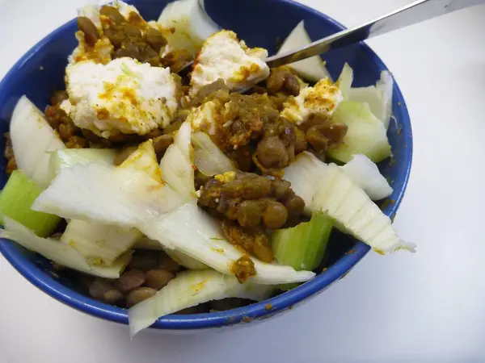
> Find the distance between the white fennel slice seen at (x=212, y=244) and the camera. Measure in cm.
19.0 cm
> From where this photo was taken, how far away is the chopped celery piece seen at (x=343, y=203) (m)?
0.198 m
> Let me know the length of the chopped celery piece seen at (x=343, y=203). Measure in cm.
4.2 cm
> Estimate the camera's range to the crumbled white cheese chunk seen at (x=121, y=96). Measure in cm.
20.8 cm
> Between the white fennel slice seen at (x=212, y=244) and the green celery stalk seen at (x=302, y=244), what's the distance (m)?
0.025 m
